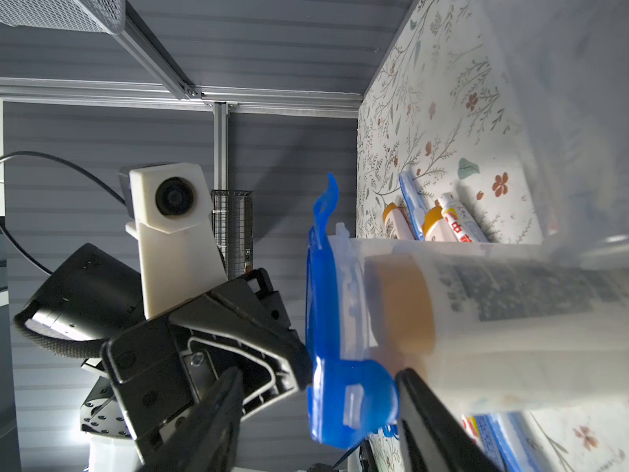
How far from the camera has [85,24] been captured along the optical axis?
277 millimetres

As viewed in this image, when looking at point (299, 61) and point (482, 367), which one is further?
point (299, 61)

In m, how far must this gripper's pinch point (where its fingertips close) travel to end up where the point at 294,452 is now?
0.904

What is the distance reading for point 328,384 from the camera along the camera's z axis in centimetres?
8.5

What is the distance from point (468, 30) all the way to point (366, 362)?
287 millimetres

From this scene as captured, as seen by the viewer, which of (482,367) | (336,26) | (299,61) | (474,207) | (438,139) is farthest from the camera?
(299,61)

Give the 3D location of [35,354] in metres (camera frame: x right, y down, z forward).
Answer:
(-0.749, 0.298, 0.734)

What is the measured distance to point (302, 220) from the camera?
0.760 metres

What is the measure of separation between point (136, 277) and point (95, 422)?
13.6 centimetres

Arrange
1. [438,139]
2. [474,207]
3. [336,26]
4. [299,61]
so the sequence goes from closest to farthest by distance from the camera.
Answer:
[474,207], [438,139], [336,26], [299,61]

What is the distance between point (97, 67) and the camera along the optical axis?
624 millimetres

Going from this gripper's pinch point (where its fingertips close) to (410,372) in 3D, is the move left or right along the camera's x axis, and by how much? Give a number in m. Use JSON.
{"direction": "right", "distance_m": 0.029}

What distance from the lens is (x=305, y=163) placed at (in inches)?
29.54

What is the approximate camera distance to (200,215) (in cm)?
14.8

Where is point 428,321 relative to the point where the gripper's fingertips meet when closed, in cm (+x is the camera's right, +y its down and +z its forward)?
(3.8, -2.0, -0.1)

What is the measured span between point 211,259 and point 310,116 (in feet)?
2.177

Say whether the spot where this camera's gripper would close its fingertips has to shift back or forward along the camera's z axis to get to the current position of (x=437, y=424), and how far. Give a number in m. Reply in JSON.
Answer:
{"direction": "back", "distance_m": 0.028}

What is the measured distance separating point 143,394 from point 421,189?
12.59 inches

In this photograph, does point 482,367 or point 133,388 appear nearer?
point 482,367

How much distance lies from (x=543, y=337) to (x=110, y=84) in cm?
93.9

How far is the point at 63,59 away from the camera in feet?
1.949

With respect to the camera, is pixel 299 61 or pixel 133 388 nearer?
pixel 133 388

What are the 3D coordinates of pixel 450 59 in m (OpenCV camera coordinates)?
(0.138, -0.166, 0.261)

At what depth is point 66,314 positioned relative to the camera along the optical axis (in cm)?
17.9

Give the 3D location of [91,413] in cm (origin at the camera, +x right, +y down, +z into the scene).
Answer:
(-19.5, 14.5, 23.9)

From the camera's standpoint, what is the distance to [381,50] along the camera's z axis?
0.530 metres

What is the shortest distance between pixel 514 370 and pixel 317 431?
7.6 cm
